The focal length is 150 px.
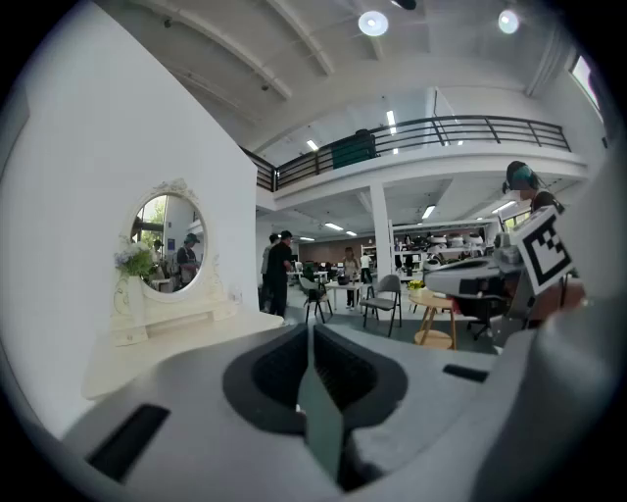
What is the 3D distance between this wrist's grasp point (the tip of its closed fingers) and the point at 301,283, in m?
2.391

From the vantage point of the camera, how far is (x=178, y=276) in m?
0.659

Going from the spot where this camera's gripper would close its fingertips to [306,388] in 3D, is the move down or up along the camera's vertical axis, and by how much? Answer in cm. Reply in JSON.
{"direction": "down", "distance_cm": 109.5}

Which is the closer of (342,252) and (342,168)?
(342,168)

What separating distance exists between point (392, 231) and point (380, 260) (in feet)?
1.655

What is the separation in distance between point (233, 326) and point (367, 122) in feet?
17.508

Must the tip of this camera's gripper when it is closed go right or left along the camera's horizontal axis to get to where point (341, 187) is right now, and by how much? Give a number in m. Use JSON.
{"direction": "right", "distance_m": 0.517}

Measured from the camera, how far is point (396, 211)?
3905mm

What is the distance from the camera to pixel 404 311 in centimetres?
243.0

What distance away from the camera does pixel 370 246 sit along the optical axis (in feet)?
16.679

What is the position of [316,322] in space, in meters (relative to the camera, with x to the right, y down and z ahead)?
(0.064, 1.174, 2.346)

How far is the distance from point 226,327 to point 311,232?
4.761m

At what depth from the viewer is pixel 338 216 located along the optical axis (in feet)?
15.288

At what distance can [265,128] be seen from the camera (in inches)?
140.87

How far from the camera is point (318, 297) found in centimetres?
226.8

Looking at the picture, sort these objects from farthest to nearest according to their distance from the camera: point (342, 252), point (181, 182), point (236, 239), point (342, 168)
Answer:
point (342, 252)
point (342, 168)
point (236, 239)
point (181, 182)

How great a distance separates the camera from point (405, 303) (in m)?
2.811

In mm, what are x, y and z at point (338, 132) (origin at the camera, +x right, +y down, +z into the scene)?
(815, -3848, 3963)

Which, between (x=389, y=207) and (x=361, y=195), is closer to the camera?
(x=361, y=195)

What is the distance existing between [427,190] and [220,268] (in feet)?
13.333

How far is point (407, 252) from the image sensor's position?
2140 millimetres

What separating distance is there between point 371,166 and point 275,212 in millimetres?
2349

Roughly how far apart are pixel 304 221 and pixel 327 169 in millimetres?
1883

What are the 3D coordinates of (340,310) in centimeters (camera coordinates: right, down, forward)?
(55.2, 117.6, 285.0)

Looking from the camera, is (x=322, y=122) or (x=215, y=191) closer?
(x=215, y=191)

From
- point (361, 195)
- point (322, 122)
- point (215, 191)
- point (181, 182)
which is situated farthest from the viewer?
point (322, 122)

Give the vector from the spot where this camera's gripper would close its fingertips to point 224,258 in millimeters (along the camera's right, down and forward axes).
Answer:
(-620, -11, 826)
